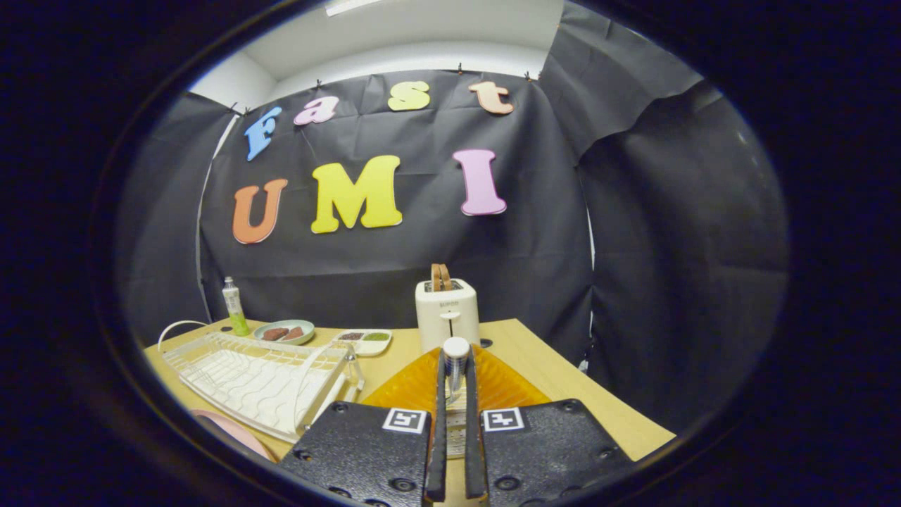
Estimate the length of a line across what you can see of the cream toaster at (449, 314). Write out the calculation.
Actual size ~ 11.7 cm
Endpoints: (417, 318), (477, 311)
Apparent size = sqrt((477 - 417)**2 + (318 - 311)**2) = 60 px
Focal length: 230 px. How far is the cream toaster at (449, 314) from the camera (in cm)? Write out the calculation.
Depth = focal length * actual size / apparent size = 230 * 11.7 / 60 = 44.9 cm
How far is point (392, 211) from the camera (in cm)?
76.6
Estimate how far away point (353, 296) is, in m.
0.717
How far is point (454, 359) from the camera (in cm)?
11.5
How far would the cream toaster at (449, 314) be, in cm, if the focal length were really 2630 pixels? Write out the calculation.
Depth = focal length * actual size / apparent size = 2630 * 11.7 / 60 = 512.8 cm
